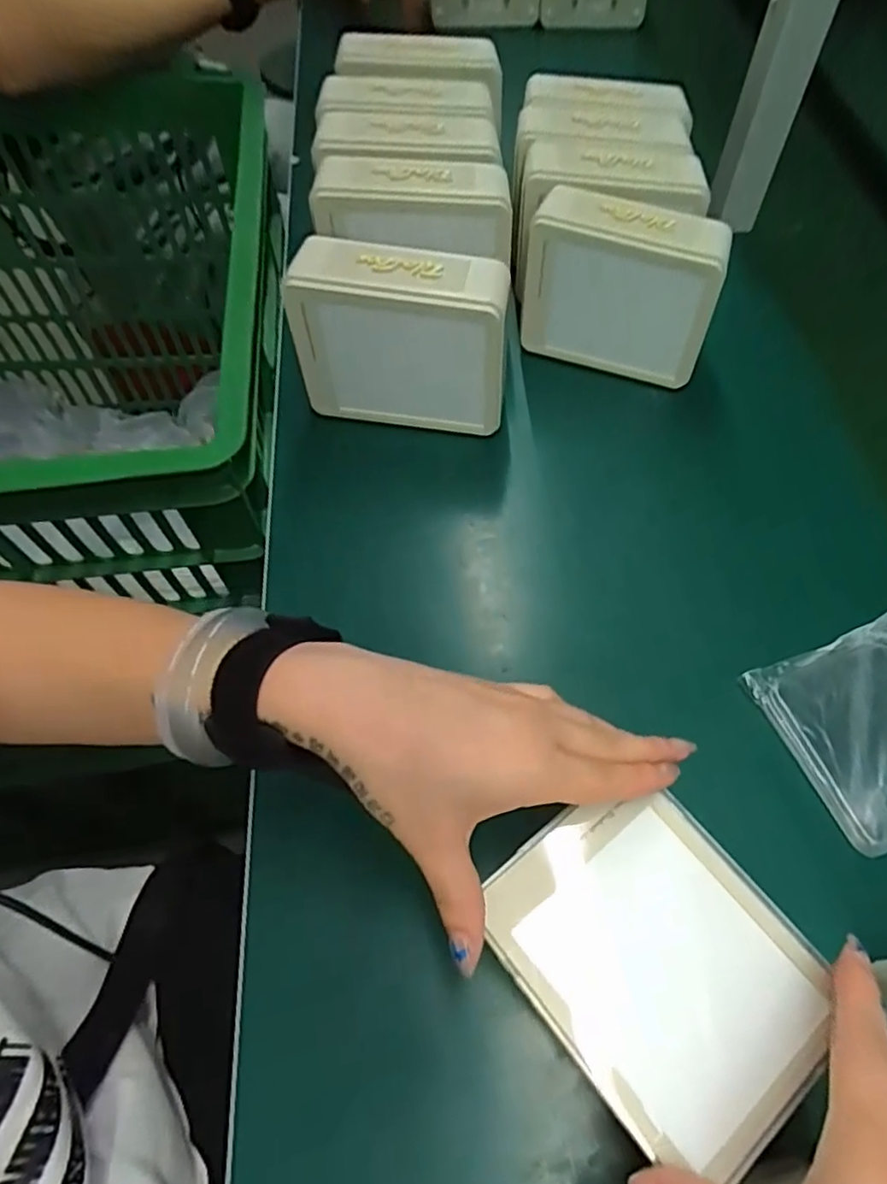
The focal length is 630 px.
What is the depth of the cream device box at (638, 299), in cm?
47.1
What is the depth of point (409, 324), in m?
0.41
